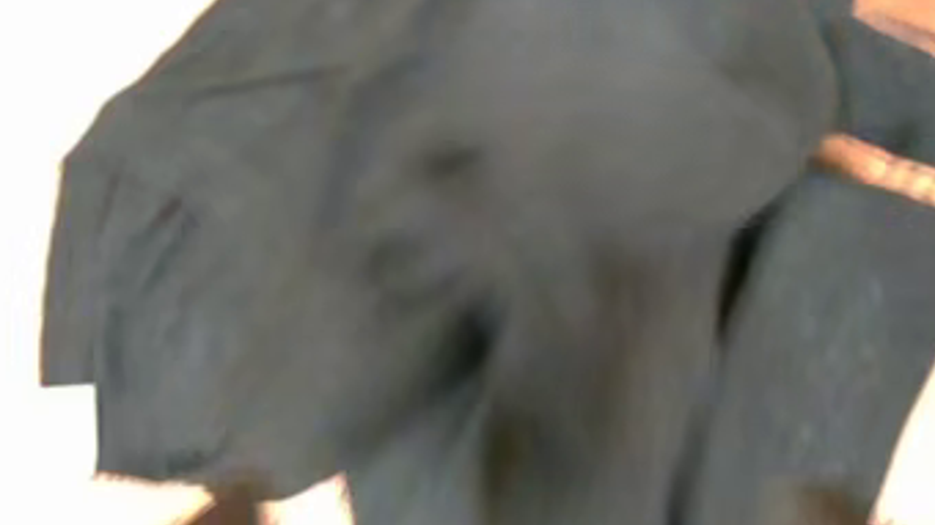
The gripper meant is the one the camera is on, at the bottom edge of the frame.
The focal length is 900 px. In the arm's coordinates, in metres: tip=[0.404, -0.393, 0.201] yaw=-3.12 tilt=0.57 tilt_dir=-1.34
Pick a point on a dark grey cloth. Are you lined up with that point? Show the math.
Dark grey cloth: pixel (468, 267)
Going straight down, the gripper lands at: (611, 381)
Error right in the picture ≈ -0.046 m
Error up in the picture ≈ 0.037 m
Picture right, in the arm's axes = (cos(yaw), sin(yaw)) = (cos(-3.12), sin(-3.12)) = (-1.000, -0.022)
Picture up, in the arm's axes = (-sin(yaw), cos(yaw)) = (0.022, -1.000)
Move = error right × picture right + error up × picture up = -0.046 × (-1.000, -0.022) + 0.037 × (0.022, -1.000) = (0.047, -0.036) m
Target = tip + move = (0.404, -0.393) + (0.047, -0.036) = (0.451, -0.429) m
Length of the move = √(0.047² + (-0.036)²) = 0.059 m
Lined up (within 0.02 m)? 0.059 ≥ 0.02, so no
